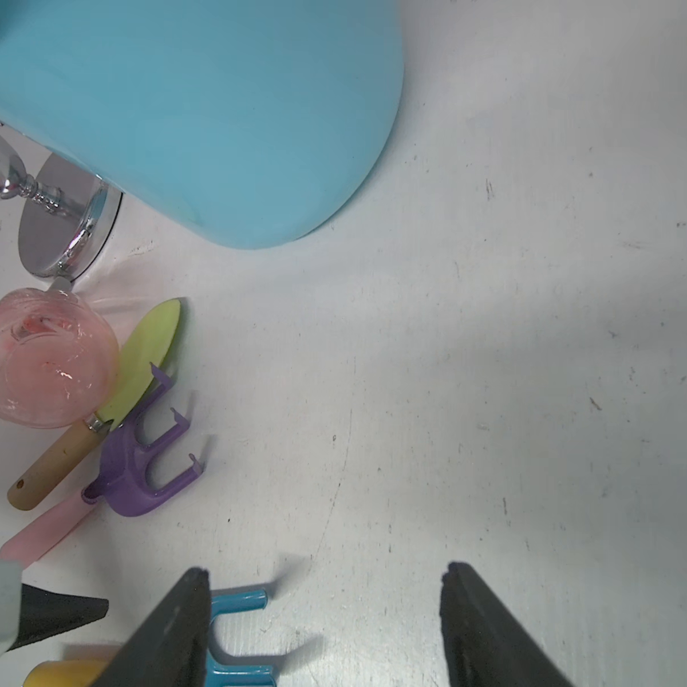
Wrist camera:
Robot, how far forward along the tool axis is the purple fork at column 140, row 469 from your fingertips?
13.6 cm.
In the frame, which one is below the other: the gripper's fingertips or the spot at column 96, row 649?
The spot at column 96, row 649.
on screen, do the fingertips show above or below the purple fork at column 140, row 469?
Below.
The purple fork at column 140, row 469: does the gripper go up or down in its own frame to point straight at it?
Down.
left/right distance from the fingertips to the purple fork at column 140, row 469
11.3 cm left.
